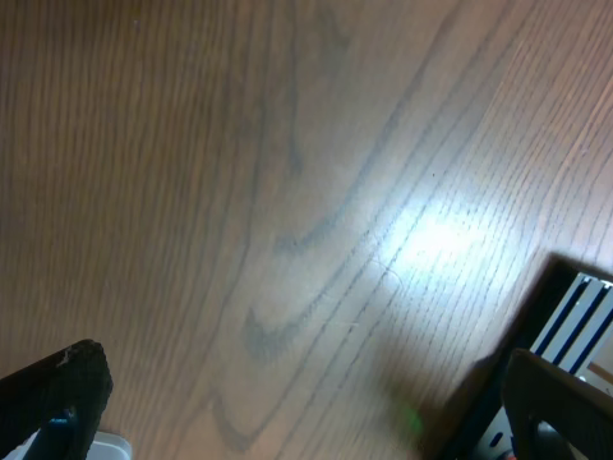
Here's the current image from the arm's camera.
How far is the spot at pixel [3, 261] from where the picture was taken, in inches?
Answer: It's roughly 9.8 inches from the lens.
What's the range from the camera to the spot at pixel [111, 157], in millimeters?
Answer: About 236 millimeters.
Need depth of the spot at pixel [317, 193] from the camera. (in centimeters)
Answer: Depth: 26.3 centimeters.
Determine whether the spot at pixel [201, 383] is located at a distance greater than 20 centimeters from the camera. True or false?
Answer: True.
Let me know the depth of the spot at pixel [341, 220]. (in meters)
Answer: The camera is 0.272 meters from the spot at pixel [341, 220].
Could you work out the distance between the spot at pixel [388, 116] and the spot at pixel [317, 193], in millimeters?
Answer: ~64 millimeters
